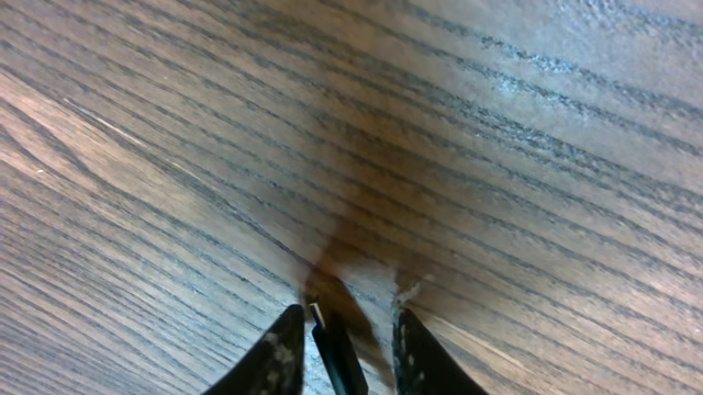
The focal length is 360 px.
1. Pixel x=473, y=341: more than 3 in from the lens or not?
yes
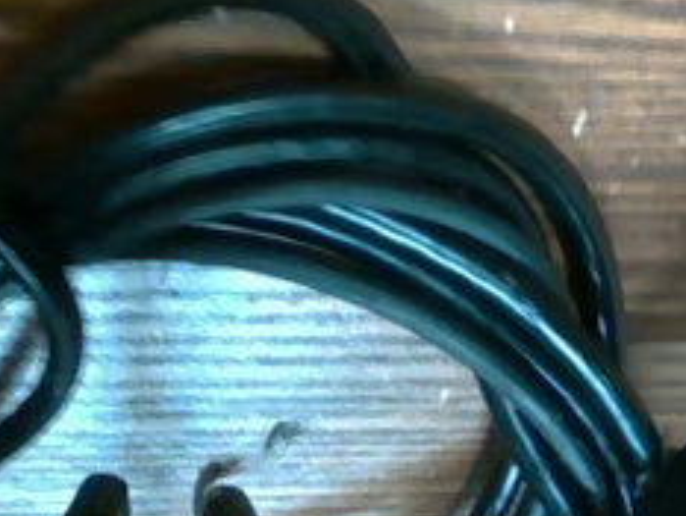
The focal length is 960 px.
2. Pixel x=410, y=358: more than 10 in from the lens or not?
no
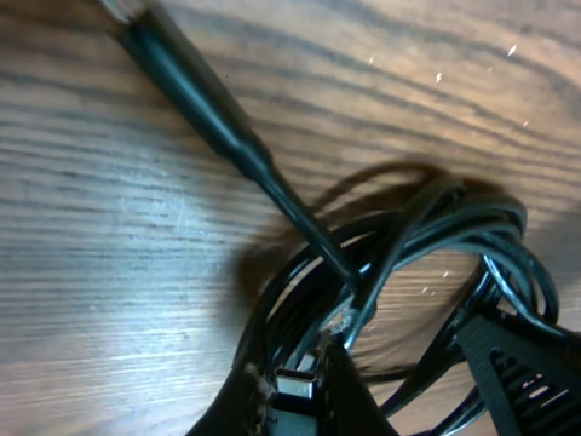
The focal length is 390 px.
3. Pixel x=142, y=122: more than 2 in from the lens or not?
yes
